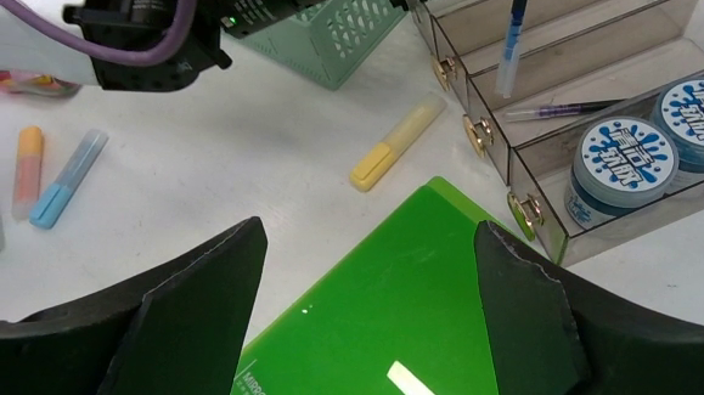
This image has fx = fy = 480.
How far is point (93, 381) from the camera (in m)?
0.064
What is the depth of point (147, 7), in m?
0.279
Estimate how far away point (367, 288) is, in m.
0.382
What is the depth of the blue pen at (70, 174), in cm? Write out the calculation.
True size ≈ 11.8 cm
Edge pixels: (36, 226), (100, 131)
Apparent size = √((100 - 36)² + (226 - 131)²) = 115 px
Distance from the camera = focal length × true size / apparent size = 480 × 11.8 / 115 = 49.3 cm
